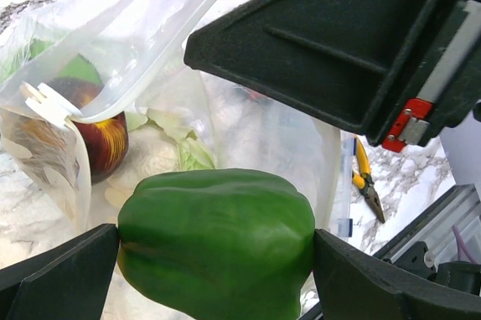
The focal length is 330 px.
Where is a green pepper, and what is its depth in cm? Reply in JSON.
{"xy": [216, 271], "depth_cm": 12.5}
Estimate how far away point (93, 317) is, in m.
0.12
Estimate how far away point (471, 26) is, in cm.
9.4
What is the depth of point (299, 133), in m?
0.46
